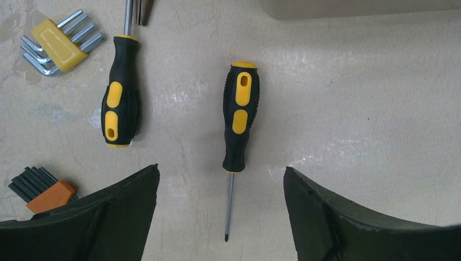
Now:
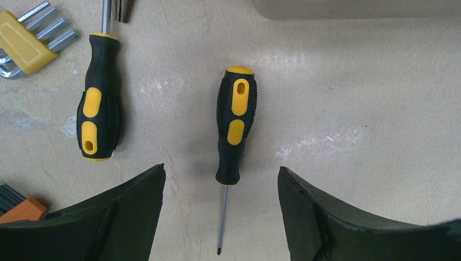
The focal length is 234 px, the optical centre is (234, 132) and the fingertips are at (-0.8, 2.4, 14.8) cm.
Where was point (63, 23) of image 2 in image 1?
[93, 27]
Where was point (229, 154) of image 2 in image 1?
[234, 142]
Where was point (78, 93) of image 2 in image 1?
[103, 88]
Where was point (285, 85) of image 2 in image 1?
[288, 79]
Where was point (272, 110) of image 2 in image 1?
[276, 103]
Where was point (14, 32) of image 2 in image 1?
[54, 37]
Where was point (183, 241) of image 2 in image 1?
[193, 227]
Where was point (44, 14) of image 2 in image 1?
[78, 20]
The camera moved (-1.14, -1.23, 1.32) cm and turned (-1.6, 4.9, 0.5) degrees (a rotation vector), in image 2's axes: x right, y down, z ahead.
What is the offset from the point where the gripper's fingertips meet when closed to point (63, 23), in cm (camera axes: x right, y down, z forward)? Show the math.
Same point in image 1: (93, 27)
Lens distortion: small
Without the rotation = (93, 27) rotated by (1.6, -4.9, -0.5) degrees = (61, 14)
Parallax in y = 14 - 23 = -9 px, too small to triangulate
Estimated depth ≈ 14.9 cm
Right of the camera ≈ -11.0 cm
Down from the camera ≈ -7.1 cm
Offset = (right, down, depth) - fingertips = (-11.0, -7.1, 14.9) - (-0.8, 2.4, 14.8) = (-10.2, -9.5, 0.1) cm
Between the fingers? no
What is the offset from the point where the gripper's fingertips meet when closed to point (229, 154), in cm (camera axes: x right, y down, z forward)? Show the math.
Same point in image 1: (234, 142)
Lens distortion: small
Without the rotation = (234, 142) rotated by (1.6, -4.9, -0.5) degrees = (214, 136)
Parallax in y = 136 - 154 = -18 px
Pixels from centre = 136 - 132 = 4 px
Depth = (focal length * move down - pixels from centre * move ahead) / parallax = (234 * (-1.23) - 4 * 1.32) / (-18) = (-287.82 - 5.28) / (-18) = -293.1 / (-18) = 16.3 cm
Right of the camera = (x - centre x) * depth / focal length = (229 - 234) * 16.3 / 234 = -0.3 cm
Down from the camera = (y - centre y) * depth / focal length = (154 - 132) * 16.3 / 234 = 1.5 cm
Offset = (right, down, depth) - fingertips = (-0.3, 1.5, 16.3) - (-0.8, 2.4, 14.8) = (0.5, -0.9, 1.5) cm
Between the fingers? no
